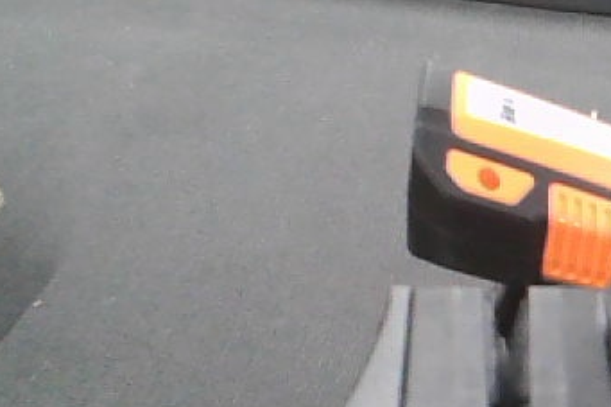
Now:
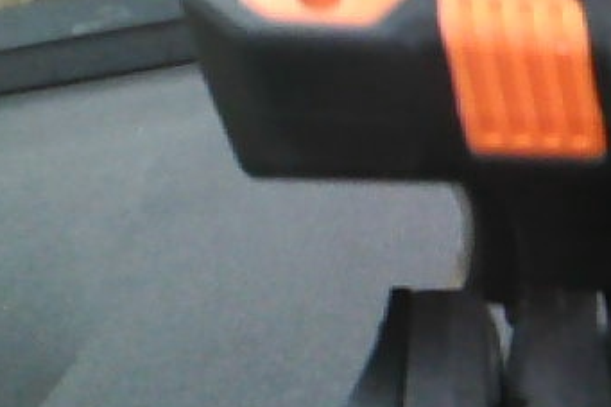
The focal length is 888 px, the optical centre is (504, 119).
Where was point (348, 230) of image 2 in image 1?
[323, 189]
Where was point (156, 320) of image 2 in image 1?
[157, 228]
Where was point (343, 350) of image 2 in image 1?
[317, 295]
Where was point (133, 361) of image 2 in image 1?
[140, 261]
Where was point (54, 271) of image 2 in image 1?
[58, 157]
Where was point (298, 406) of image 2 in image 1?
[281, 332]
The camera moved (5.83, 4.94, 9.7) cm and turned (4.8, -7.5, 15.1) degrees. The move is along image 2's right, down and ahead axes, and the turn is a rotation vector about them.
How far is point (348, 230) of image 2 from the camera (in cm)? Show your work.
In image 1: (323, 189)
Lens distortion: small
Corrected for the turn = (323, 189) rotated by (-4.8, 7.5, -15.1) degrees = (473, 292)
Disparity in x = 473 - 348 = 125 px
Pixels from centre = 473 - 504 = -31 px
Depth = (focal length · move right - pixels from centre · move ahead) / disparity = (888 · 5.83 - (-31) · 9.7) / 125 = (5177.04 - (-300.7)) / 125 = 5477.74 / 125 = 43.8 cm
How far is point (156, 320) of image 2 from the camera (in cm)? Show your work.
In image 1: (157, 228)
Lens distortion: small
Corrected for the turn = (157, 228) rotated by (-4.8, 7.5, -15.1) degrees = (328, 368)
Disparity in x = 328 - 156 = 172 px
Pixels from centre = 328 - 504 = -176 px
Depth = (focal length · move right - pixels from centre · move ahead) / disparity = (888 · 5.83 - (-176) · 9.7) / 172 = (5177.04 - (-1707.2)) / 172 = 6884.24 / 172 = 40.0 cm
